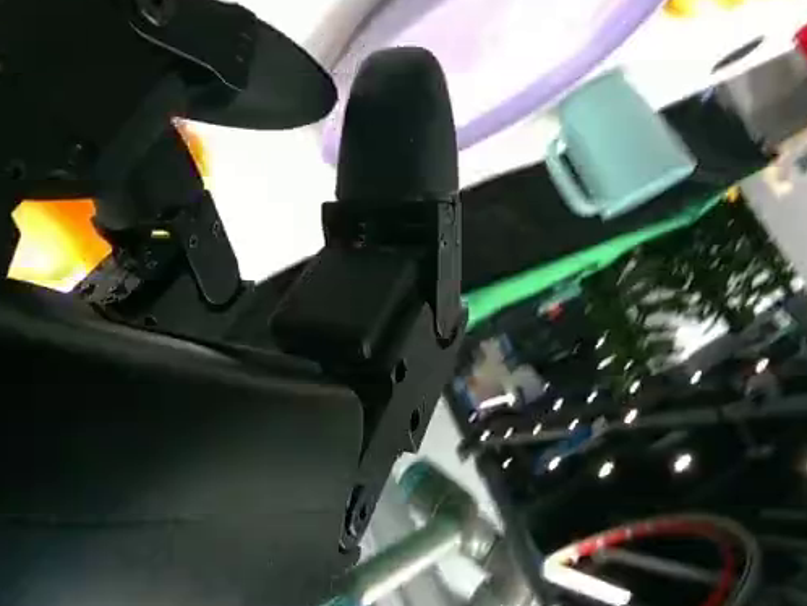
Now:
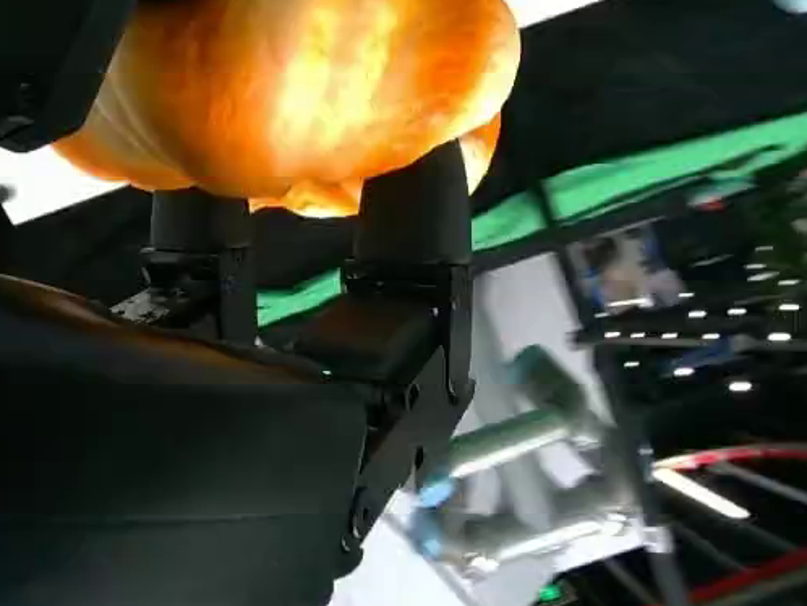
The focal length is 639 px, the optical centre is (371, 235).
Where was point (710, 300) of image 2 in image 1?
[566, 391]
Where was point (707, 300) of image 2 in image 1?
[564, 391]
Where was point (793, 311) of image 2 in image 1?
[637, 392]
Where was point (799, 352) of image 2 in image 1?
[650, 428]
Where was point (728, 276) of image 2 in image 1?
[578, 367]
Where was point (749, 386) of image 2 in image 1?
[613, 468]
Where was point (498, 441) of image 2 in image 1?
[398, 561]
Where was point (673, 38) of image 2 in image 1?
[504, 193]
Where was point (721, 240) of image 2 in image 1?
[568, 335]
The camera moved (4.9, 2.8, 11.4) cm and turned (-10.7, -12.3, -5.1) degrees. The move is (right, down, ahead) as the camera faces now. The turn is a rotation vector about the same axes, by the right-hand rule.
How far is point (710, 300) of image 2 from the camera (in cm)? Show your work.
In image 1: (566, 391)
Lens distortion: small
With the camera's turn undone = (566, 391) rotated by (10.7, 12.3, 5.1) degrees = (709, 301)
Parallax in x = 709 - 710 = -1 px, too small to triangulate
Depth: about 365.2 cm
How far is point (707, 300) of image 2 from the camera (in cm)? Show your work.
In image 1: (564, 391)
Lens distortion: small
With the camera's turn undone = (564, 391) rotated by (10.7, 12.3, 5.1) degrees = (707, 300)
Parallax in x = 707 - 707 = 0 px, too small to triangulate
Depth: about 365.0 cm
